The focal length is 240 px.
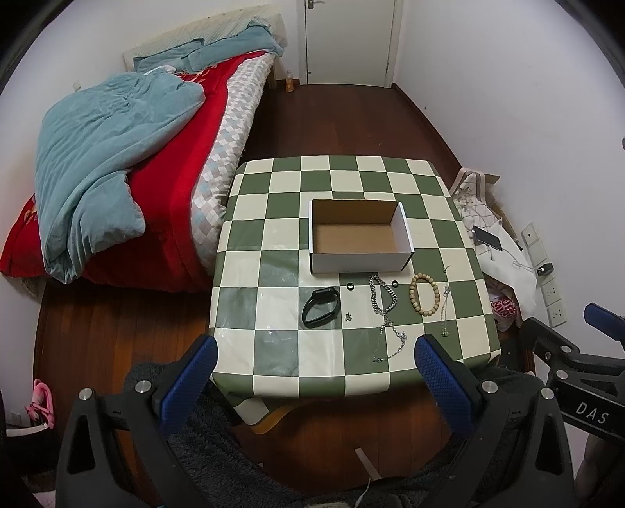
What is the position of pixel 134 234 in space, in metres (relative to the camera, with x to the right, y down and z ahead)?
(-0.425, -0.053, 0.456)

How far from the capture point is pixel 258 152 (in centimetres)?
136.9

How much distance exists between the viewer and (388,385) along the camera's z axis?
0.346m

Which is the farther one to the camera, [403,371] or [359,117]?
[359,117]

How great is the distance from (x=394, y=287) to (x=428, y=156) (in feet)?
4.371

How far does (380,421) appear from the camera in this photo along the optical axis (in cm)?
64.6

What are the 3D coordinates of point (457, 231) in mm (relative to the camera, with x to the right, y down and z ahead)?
(351, -58, 502)

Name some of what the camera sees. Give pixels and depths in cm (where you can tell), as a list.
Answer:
- table (274,235): 49.7 cm
- silver chain (385,309)
- wooden bead bracelet (425,294)
- open cardboard box (360,239): 48.7 cm
- bed (137,164): 57.1 cm
- thin necklace (446,305)

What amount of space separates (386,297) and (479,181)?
0.820 m

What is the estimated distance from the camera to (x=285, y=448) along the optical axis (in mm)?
602

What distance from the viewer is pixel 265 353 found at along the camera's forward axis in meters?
0.374

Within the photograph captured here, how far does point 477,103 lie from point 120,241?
5.436ft

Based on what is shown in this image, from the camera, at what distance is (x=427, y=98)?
1.424 m

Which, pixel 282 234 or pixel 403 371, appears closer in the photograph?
pixel 403 371

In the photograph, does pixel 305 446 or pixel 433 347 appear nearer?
pixel 433 347

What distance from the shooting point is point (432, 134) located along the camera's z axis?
1485 millimetres

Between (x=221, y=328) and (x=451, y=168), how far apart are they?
1.568 metres

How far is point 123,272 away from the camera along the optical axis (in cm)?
61.3
